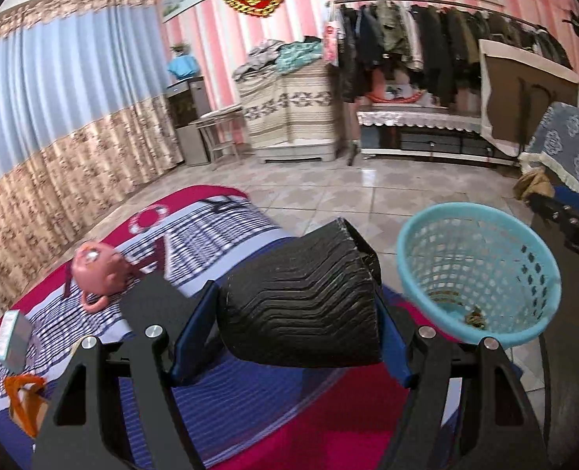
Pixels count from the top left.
How far apart are the spot at (240, 287) and the spot at (420, 65) in real space, point to point, in centimeters? Reply in plain English. Best guess: 177.7 centimetres.
Need depth of the spot at (189, 407) from the camera. Measure in centimeters. Reply in plain English. Roughly 15.4 centimetres from the viewpoint.
Is the spot at (158, 220) nearer to the point the photo was taken from than the spot at (420, 65)? Return a boolean. True
Estimate the real-world distance between the spot at (158, 220) and the spot at (367, 228). Measure in centimeters. Reply in plain English. Straight line: 94.9 centimetres.
The spot at (351, 135) or the spot at (240, 287): which one is nearer the camera? Reply in plain English. The spot at (240, 287), by the look of it.
Report the depth value at the spot at (409, 81). Measure in centimeters. Reply in plain English. The camera is 156.9 centimetres from the spot at (409, 81).
distance from camera to the spot at (367, 228), in centimeters? Reply in plain English. Roughly 112.0 centimetres.
